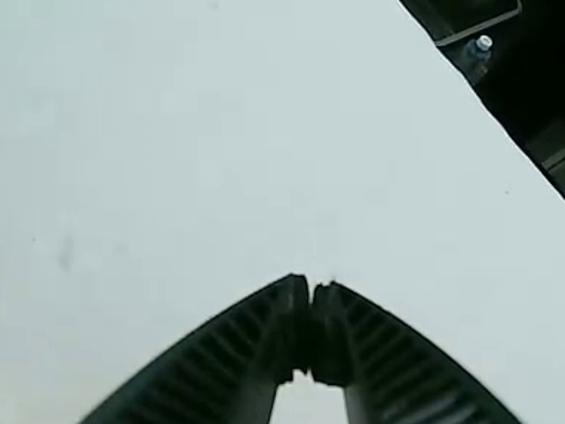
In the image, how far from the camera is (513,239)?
438 mm

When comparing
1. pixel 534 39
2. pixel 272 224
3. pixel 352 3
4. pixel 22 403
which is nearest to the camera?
pixel 22 403

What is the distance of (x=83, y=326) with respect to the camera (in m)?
0.323

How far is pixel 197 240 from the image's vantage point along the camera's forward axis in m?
0.364

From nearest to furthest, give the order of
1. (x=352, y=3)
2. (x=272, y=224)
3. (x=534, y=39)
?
(x=272, y=224) → (x=352, y=3) → (x=534, y=39)

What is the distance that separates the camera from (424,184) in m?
0.437

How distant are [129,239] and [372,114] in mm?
190

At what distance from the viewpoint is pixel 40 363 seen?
309mm

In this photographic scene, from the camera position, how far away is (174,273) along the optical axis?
13.78 inches

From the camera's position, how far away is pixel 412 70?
1.603ft

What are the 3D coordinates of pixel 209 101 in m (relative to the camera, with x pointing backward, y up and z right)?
(-0.414, 0.067, -0.044)

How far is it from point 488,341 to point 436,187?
0.108 meters

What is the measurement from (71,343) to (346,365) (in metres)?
0.231

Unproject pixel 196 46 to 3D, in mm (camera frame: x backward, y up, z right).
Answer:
(-432, 105, -54)

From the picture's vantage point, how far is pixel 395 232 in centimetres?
40.9

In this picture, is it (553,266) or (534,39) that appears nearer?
(553,266)

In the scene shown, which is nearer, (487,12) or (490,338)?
(490,338)

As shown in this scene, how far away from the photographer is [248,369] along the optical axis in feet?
0.368

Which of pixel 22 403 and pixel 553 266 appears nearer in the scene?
pixel 22 403

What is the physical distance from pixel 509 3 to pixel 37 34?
5.984ft

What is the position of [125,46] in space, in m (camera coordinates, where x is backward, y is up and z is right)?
(-0.414, 0.099, -0.093)

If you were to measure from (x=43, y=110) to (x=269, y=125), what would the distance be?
0.127 meters

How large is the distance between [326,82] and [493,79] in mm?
1347
